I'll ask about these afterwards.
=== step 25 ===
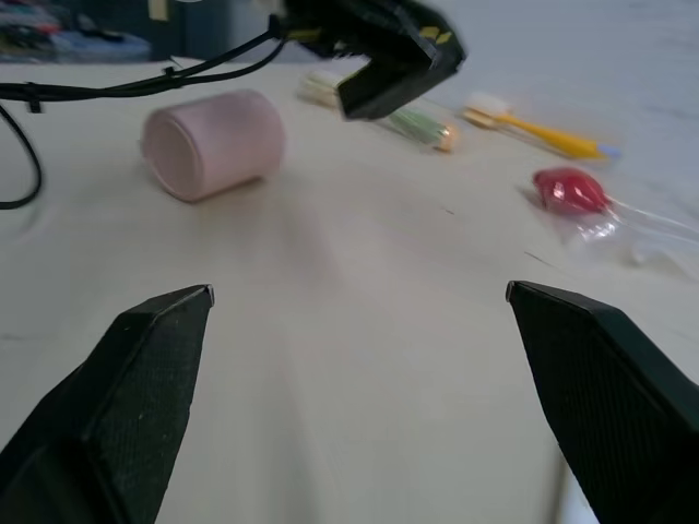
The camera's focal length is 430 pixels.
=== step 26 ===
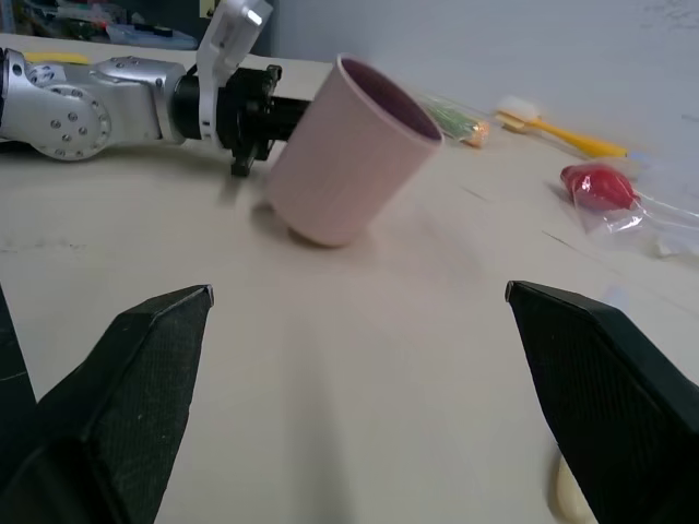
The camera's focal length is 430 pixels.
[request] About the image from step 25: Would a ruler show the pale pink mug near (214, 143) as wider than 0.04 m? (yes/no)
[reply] yes
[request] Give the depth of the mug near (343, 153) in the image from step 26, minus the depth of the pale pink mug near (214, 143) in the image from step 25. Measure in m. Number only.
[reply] -0.09
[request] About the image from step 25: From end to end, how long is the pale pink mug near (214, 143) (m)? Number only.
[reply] 0.12
